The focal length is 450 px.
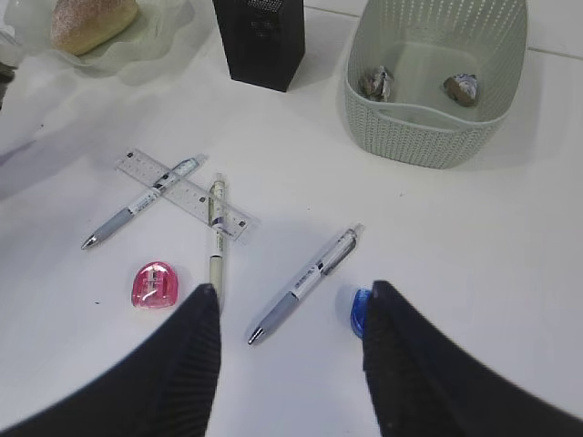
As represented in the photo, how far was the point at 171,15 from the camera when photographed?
58.6cm

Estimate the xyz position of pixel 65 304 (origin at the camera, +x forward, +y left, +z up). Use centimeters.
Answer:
(41.1, 20.8, -9.5)

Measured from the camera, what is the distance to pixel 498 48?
49.2 centimetres

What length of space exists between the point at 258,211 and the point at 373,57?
23.0 cm

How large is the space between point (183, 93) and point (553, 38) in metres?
0.45

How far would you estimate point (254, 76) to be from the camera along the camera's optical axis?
0.52 meters

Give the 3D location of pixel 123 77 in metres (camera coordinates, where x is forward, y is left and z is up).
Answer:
(0.550, 0.207, 0.151)

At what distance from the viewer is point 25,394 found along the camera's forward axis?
1.231ft

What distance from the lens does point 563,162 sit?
458 millimetres

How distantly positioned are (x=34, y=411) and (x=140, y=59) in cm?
40.2

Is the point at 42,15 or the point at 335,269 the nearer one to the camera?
the point at 335,269

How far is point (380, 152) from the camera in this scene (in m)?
0.46

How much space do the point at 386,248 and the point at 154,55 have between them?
376 mm

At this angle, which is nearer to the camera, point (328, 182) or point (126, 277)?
point (126, 277)

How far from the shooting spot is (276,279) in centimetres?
41.2

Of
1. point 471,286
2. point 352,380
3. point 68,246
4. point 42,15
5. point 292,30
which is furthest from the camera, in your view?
point 42,15

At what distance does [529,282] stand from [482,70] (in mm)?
251

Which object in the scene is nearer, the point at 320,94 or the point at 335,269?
the point at 335,269

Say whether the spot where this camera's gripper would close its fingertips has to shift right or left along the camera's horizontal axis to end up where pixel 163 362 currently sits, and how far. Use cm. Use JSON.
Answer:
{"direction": "left", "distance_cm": 2.1}

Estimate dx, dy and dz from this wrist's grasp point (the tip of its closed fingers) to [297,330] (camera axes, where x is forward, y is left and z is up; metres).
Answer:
(0.267, -0.005, -0.086)

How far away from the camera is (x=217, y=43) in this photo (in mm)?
573

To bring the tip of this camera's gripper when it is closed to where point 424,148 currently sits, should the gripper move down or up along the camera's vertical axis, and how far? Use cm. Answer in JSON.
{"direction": "up", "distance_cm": 7.5}

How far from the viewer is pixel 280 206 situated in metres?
0.45

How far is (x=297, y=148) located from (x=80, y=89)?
278mm

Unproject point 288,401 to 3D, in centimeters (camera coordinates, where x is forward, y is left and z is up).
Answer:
(36.1, 0.4, -16.1)

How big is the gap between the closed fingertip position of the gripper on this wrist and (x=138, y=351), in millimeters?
47

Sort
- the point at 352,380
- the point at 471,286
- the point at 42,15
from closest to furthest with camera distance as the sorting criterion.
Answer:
the point at 352,380, the point at 471,286, the point at 42,15
